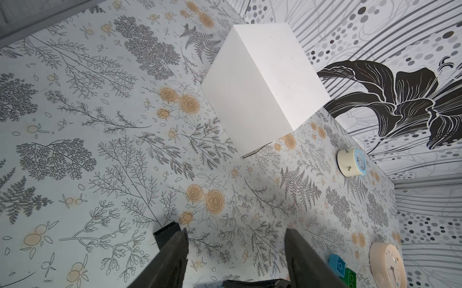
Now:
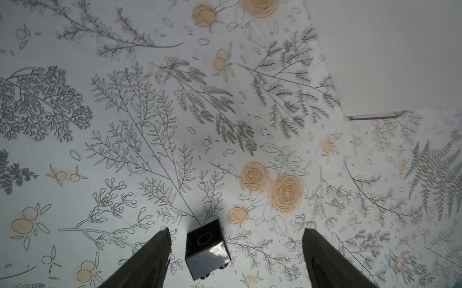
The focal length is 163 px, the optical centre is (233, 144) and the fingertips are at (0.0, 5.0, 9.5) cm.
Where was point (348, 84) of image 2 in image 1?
[237, 141]
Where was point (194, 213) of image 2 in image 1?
[157, 218]
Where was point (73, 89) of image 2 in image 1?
[86, 149]
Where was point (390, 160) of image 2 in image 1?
[270, 178]
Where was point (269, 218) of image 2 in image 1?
[206, 218]
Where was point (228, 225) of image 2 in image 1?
[180, 225]
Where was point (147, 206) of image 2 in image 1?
[126, 216]
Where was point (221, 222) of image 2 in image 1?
[175, 223]
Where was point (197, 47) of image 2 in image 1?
[159, 127]
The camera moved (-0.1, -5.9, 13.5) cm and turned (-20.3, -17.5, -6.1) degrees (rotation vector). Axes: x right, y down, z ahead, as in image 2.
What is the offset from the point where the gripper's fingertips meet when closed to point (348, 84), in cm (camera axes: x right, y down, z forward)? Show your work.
Match in image 1: (237, 141)
Lens distortion: small
With the camera's turn undone = (237, 141) rotated by (20.3, 17.5, 6.1) degrees = (295, 81)
Shift in x = 295 - 348 = -53 px
Pixels from centre = 295 - 233 = 62 px
Depth = (focal length × move right - pixels from centre × move ahead) / shift = (163 × (-0.1) - 62 × 13.5) / (-53) = (-16.3 - 837) / (-53) = -853.3 / (-53) = 16.1 cm
Right of the camera ≈ 11.3 cm
Down from the camera ≈ -5.6 cm
From the fingertips = (right, down, depth) - fingertips = (11.3, -5.6, 16.1) - (0.0, 5.0, 9.5) = (11.3, -10.6, 6.6) cm
Between the fingers? no
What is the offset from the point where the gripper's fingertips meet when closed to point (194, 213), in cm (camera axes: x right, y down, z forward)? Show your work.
Match in image 1: (157, 218)
Lens distortion: small
With the camera's turn undone = (157, 218) rotated by (20.3, 17.5, 6.1) degrees = (212, 148)
Shift in y = 148 - 213 = -65 px
Pixels from centre = 148 - 144 = 4 px
Depth = (focal length × move down - pixels from centre × move ahead) / shift = (163 × (-5.9) - 4 × 13.5) / (-65) = (-961.7 - 54) / (-65) = -1015.7 / (-65) = 15.6 cm
Right of the camera ≈ -3.7 cm
Down from the camera ≈ 6.2 cm
From the fingertips = (right, down, depth) - fingertips = (-3.7, 6.2, 15.6) - (0.0, 5.0, 9.5) = (-3.7, 1.2, 6.1) cm
Between the fingers? no
